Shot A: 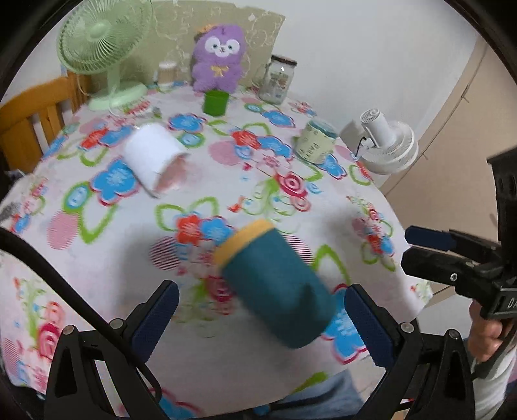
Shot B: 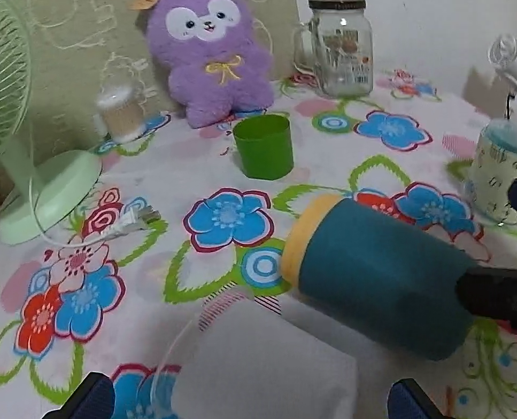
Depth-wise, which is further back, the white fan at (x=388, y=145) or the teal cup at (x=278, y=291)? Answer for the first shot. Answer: the white fan
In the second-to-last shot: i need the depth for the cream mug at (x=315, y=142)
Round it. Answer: roughly 31 cm
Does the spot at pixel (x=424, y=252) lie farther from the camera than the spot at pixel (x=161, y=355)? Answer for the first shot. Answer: no
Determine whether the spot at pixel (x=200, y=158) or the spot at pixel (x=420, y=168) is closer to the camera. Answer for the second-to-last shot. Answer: the spot at pixel (x=200, y=158)
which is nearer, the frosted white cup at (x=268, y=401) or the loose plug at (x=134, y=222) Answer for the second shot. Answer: the frosted white cup
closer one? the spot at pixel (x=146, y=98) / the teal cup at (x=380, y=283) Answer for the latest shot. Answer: the teal cup at (x=380, y=283)
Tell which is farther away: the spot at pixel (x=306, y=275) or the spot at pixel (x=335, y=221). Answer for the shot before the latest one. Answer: the spot at pixel (x=335, y=221)
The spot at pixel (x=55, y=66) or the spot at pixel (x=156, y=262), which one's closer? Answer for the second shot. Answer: the spot at pixel (x=156, y=262)
